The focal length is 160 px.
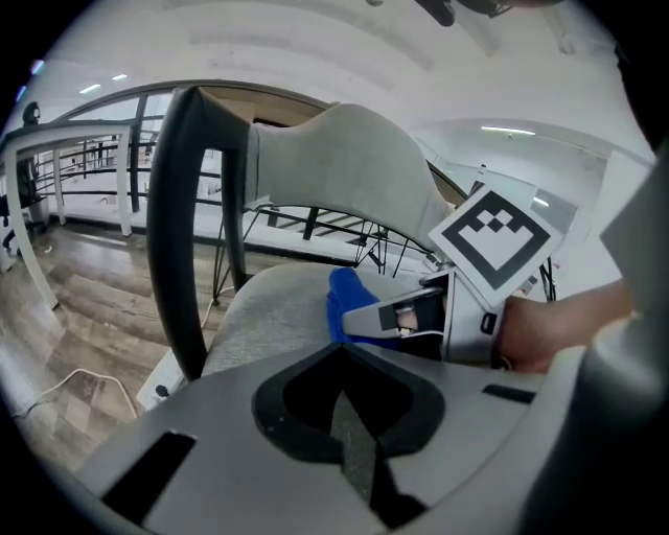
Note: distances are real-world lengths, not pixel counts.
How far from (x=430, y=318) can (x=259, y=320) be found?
6.20 inches

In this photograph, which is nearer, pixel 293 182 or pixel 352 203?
pixel 293 182

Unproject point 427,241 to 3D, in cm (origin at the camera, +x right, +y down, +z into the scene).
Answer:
(23.3, -6.5, 37.4)

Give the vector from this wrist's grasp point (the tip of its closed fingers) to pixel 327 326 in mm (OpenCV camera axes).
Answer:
(-18, 16, 66)

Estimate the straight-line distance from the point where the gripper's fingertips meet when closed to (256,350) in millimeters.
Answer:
84

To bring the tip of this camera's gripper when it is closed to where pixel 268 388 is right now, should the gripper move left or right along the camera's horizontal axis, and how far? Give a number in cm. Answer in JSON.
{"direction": "left", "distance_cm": 3.6}

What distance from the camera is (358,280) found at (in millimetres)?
193

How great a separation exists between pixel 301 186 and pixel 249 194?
4.54 inches

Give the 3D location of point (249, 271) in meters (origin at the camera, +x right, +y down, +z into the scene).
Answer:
(-0.490, 0.024, 0.824)

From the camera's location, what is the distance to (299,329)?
0.525 ft

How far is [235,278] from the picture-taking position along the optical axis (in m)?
0.232

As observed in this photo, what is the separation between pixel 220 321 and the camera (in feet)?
1.719

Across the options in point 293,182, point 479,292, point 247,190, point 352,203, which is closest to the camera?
point 479,292

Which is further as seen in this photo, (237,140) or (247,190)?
(247,190)

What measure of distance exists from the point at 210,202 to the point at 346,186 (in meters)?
1.054

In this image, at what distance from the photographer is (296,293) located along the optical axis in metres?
0.210

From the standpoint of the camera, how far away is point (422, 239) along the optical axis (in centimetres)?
37.9

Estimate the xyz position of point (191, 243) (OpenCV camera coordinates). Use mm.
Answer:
(-104, -16, 90)

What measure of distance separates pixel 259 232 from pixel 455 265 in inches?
46.28

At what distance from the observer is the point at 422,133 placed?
2526 millimetres

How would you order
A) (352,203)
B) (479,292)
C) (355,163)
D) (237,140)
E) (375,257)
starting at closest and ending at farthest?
(479,292)
(237,140)
(355,163)
(352,203)
(375,257)

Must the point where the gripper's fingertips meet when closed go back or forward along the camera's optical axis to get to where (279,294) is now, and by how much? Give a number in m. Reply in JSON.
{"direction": "forward", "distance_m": 0.088}

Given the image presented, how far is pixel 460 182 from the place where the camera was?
3.055 metres

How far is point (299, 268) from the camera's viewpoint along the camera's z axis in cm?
27.4

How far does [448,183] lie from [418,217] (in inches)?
49.21

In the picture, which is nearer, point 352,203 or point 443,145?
point 352,203

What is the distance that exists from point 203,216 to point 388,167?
3.982 ft
